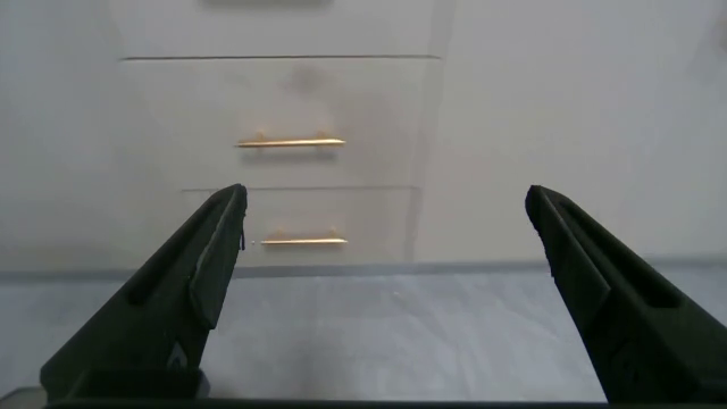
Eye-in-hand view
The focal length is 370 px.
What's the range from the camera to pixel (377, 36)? 47.3 cm.
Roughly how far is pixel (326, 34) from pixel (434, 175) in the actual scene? 29.3 cm.
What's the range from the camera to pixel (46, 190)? 62.9 cm.
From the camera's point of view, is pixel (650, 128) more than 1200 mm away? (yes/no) No.
